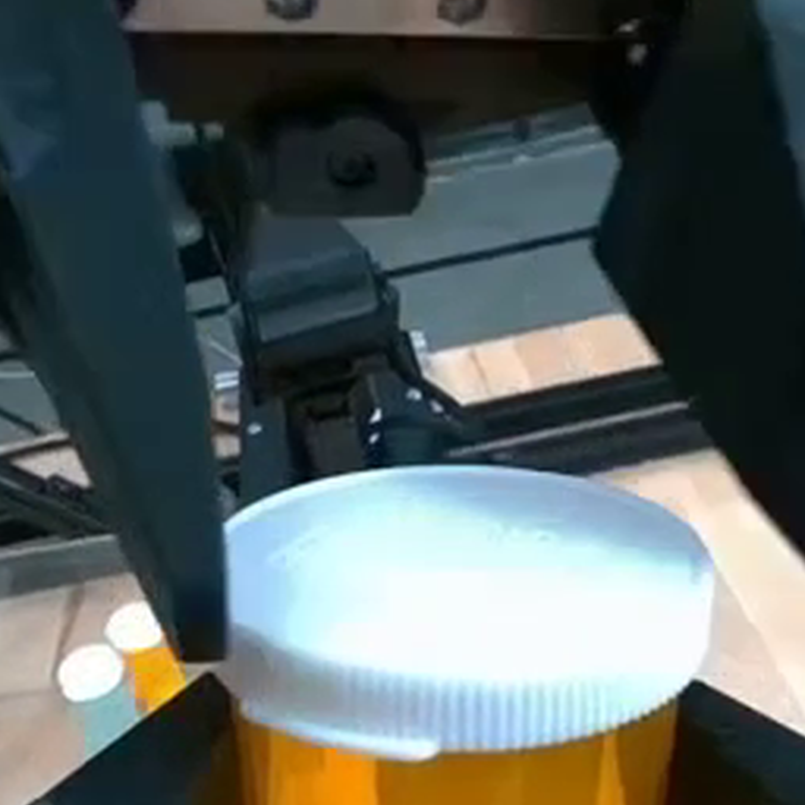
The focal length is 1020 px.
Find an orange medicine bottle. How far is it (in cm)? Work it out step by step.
Position in the image: (473, 602)
Opposite edges: (246, 782), (665, 782)
Size in the image = 665 − 246 = 419 px
True size ≈ 3.5 cm
Depth = focal length × true size / size in the image = 1020 × 3.5 / 419 = 8.5 cm
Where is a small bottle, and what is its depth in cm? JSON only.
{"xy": [124, 633], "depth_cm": 47.1}
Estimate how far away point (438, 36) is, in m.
0.11
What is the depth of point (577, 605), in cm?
8.3
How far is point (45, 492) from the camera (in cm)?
57.9
